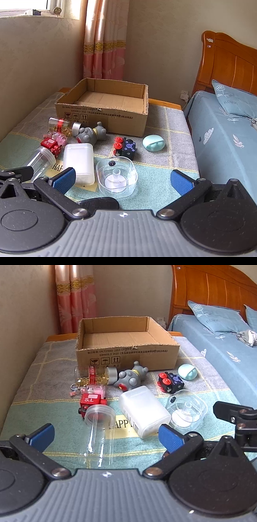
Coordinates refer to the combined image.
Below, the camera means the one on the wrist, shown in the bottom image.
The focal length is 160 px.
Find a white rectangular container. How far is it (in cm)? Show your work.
Pixel: (144, 410)
Endpoints: (128, 420), (158, 400)
Span in the image = √((158 − 128)² + (420 − 400)²) = 36 px
Physical span ≈ 6.4 cm
Distance = focal length × physical span ÷ span in the image = 160 × 6.4 ÷ 36 = 28.4 cm
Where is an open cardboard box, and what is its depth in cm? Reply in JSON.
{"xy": [126, 355], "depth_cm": 36.4}
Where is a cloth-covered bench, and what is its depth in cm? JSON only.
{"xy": [40, 380], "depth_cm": 38.4}
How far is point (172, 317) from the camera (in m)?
1.28
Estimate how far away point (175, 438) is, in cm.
10.3
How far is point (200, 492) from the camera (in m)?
0.04
